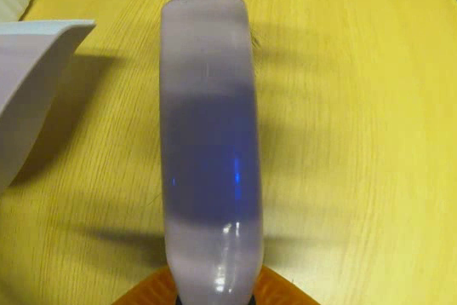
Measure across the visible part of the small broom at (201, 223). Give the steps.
Physical size: about 3.5 cm
Edge pixels: (164, 225), (261, 221)
Apparent size = sqrt((261 - 164)^2 + (225 - 221)^2) = 97 px
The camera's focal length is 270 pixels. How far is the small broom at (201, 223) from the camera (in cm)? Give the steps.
Distance from the camera = focal length * physical size / apparent size = 270 * 3.5 / 97 = 9.7 cm
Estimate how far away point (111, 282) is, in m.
0.159
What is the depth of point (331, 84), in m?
0.172
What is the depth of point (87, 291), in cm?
15.9
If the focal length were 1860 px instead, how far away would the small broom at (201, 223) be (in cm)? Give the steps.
Distance from the camera = focal length * physical size / apparent size = 1860 * 3.5 / 97 = 67.1 cm
